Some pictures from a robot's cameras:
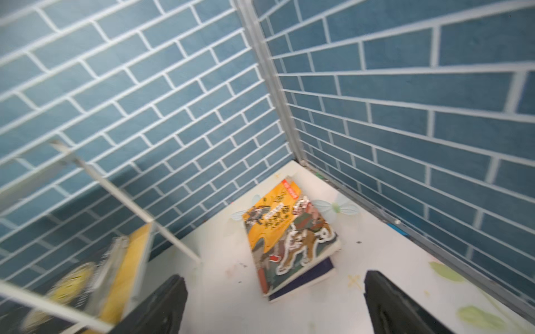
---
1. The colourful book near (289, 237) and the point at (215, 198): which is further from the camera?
the point at (215, 198)
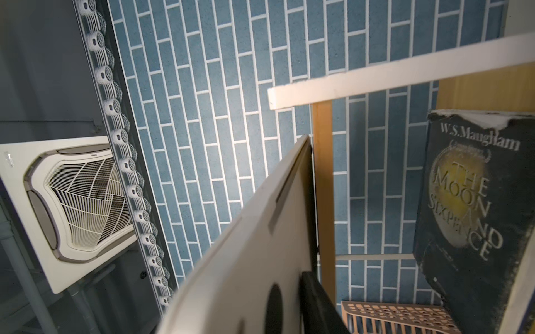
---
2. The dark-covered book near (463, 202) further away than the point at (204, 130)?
no
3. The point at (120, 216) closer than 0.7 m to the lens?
no
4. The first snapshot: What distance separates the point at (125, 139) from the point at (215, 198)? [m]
0.295 m
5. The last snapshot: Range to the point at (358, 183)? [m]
0.463 m
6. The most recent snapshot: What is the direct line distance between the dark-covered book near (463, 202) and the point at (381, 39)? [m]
0.345 m
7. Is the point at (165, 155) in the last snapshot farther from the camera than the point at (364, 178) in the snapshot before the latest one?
yes
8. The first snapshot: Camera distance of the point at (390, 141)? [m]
0.315 m
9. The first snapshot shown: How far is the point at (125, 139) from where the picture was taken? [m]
0.480 m
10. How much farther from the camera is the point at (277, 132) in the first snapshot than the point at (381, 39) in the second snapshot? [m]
0.263 m
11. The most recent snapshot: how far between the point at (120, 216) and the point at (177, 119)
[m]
1.571 m
